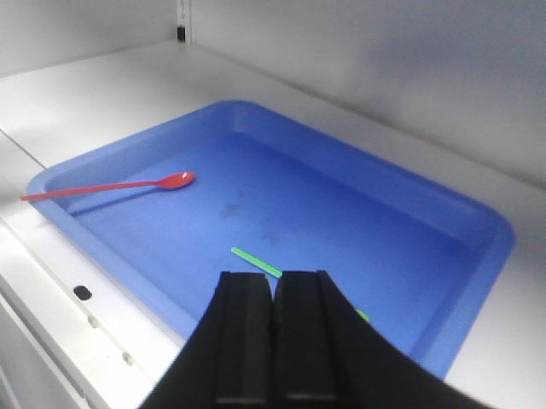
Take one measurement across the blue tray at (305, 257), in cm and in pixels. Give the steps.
Actual size ≈ 33.0 cm
Endpoints: (76, 157), (468, 329)
Size in pixels = √((468 - 76)² + (329 - 157)²) = 428 px
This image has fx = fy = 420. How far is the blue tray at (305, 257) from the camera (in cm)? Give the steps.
Depth = focal length · actual size / size in pixels = 420 · 33.0 / 428 = 32.4 cm
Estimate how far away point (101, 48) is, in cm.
64.5
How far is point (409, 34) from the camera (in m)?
0.486
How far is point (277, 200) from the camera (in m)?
0.389
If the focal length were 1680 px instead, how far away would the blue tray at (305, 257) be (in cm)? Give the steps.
Depth = focal length · actual size / size in pixels = 1680 · 33.0 / 428 = 129.5 cm
